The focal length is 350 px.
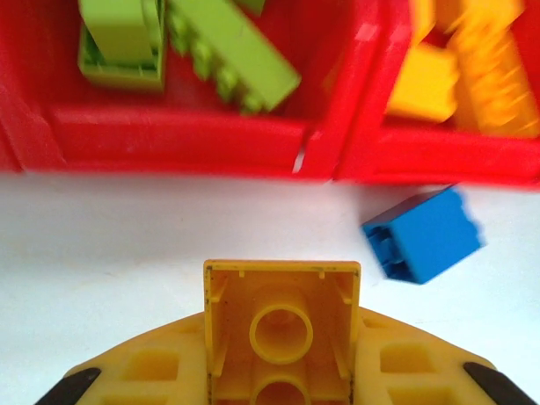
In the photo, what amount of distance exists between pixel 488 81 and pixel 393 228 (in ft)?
0.314

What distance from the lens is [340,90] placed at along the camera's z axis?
0.121 metres

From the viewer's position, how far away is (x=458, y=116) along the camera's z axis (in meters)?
0.178

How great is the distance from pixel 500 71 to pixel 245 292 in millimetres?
181

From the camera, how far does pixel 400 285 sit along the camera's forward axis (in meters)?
0.183

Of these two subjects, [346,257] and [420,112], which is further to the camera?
[346,257]

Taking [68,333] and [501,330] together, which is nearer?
[68,333]

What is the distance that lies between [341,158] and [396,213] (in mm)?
44

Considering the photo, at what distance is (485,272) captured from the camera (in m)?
0.194

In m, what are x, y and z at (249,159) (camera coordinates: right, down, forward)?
(-0.008, -0.017, 0.140)

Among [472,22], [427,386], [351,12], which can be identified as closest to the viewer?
[427,386]

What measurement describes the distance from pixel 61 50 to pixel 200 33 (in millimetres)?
53

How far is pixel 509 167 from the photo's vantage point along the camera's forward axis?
0.160 meters

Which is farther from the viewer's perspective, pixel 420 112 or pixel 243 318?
pixel 420 112

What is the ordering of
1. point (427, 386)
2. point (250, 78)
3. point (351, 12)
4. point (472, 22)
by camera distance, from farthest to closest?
point (472, 22), point (250, 78), point (351, 12), point (427, 386)

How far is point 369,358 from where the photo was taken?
0.212 ft

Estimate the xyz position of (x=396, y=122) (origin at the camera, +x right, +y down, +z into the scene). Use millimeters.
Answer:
(59, -37, 160)

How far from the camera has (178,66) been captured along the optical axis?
0.555 feet

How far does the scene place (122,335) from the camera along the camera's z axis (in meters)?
0.156

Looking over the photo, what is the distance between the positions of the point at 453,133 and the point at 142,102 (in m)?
0.142

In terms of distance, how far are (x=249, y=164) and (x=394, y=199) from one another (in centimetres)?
9.1

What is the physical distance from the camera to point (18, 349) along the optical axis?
14.8cm

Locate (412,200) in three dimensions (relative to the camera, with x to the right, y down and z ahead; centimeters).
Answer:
(7.3, -0.1, 17.6)
